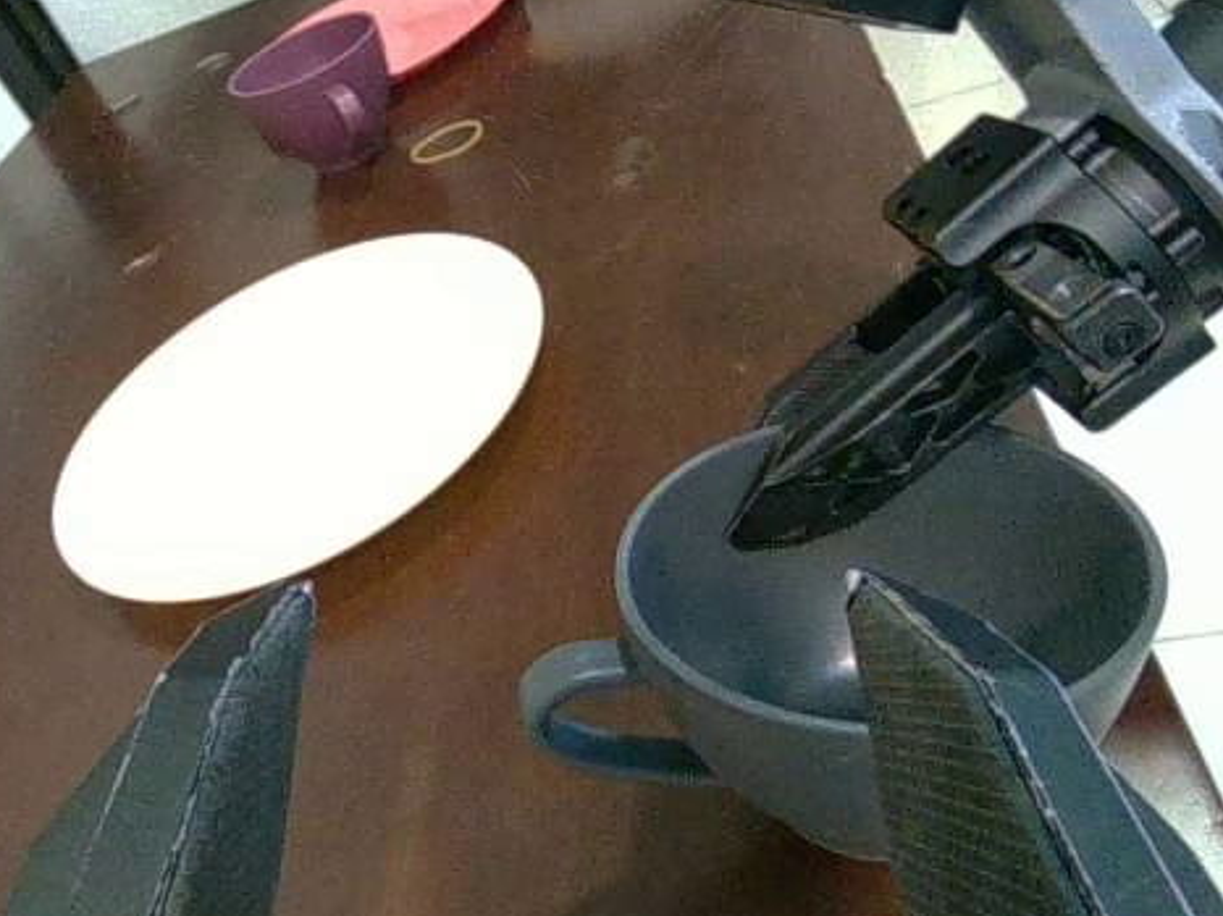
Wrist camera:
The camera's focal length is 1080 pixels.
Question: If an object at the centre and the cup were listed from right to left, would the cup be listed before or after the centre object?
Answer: after

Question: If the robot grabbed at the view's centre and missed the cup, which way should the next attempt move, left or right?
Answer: left

